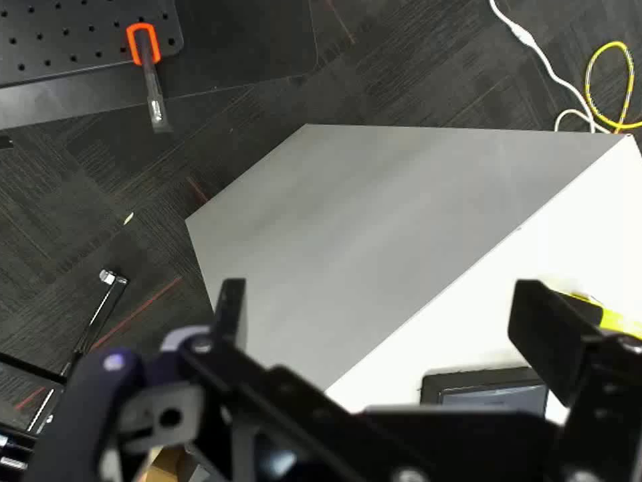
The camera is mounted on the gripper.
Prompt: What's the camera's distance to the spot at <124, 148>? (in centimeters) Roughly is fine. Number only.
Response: 130

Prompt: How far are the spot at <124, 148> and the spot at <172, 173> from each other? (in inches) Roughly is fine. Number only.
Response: 6

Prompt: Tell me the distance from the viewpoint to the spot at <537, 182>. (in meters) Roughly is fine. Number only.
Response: 0.50

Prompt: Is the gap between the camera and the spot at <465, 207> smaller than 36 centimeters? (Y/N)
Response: N

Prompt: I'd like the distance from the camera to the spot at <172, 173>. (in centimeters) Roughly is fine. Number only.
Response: 135

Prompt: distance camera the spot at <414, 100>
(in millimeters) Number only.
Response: 1526

